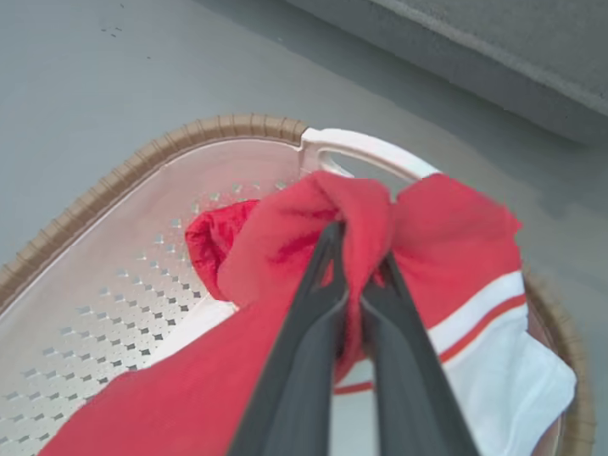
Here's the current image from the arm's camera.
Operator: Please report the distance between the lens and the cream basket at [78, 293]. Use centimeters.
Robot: Looks like 21.0 centimeters.
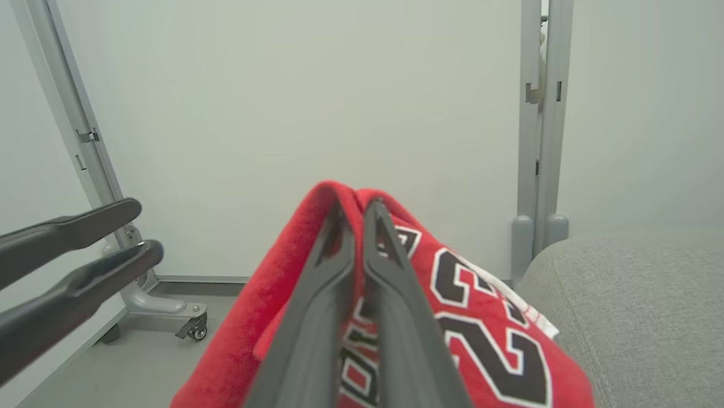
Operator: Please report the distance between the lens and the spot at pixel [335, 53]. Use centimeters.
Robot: Looks like 70.5 centimeters.
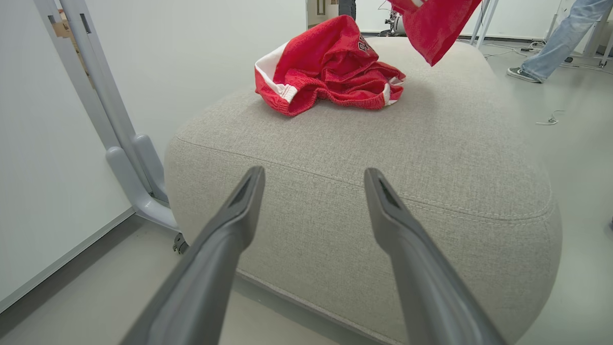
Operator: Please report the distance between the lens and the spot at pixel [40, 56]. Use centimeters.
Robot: Looks like 39.7 centimeters.
